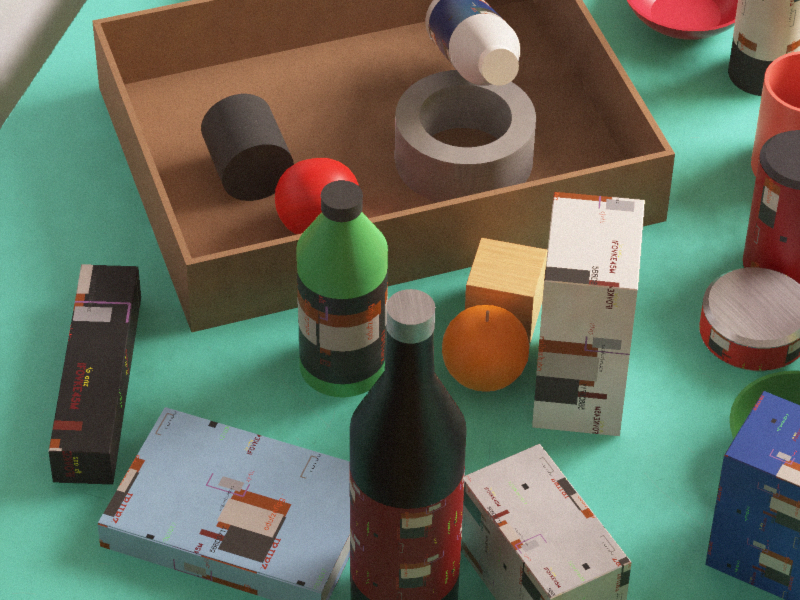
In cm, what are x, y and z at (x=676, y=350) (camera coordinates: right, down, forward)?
(21.4, 3.9, 187.4)

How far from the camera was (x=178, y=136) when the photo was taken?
2030 millimetres

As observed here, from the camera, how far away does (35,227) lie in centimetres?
195.8

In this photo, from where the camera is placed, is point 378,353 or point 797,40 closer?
point 378,353

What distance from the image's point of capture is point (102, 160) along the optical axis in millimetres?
2013

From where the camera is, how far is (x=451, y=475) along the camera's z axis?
1567 millimetres

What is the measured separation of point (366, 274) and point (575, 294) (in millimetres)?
154

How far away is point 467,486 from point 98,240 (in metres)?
0.434

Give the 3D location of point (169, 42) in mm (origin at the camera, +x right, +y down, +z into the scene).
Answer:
(-196, -219, 2058)

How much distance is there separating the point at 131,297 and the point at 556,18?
0.488 metres

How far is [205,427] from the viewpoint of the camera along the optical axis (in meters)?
1.780

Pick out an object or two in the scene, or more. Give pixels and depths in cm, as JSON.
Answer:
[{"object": "book", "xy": [233, 509], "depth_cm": 172.7}]

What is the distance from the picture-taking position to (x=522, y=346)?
1.814 metres

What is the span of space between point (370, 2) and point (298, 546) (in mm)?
587

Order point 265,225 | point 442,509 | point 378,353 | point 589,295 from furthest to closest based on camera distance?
point 265,225 > point 378,353 > point 589,295 > point 442,509

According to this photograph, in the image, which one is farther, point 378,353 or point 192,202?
point 192,202

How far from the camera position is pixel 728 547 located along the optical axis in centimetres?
170.4

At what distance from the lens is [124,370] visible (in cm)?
181.6
